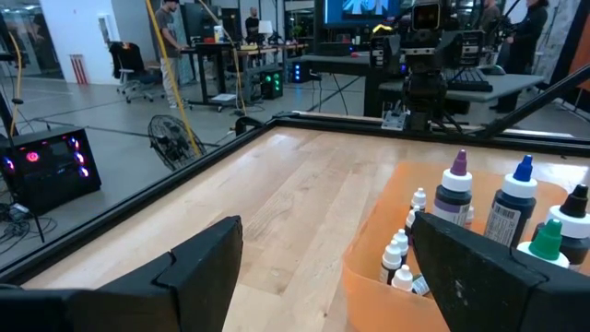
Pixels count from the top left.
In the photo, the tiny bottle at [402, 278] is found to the right of the gripper.
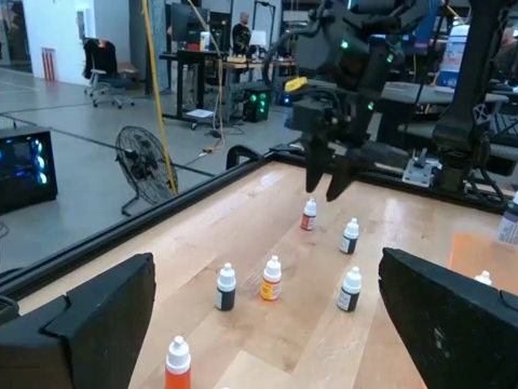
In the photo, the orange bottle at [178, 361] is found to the left of the gripper.
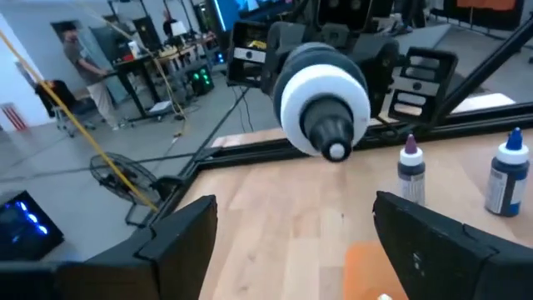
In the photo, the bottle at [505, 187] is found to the right of the gripper.
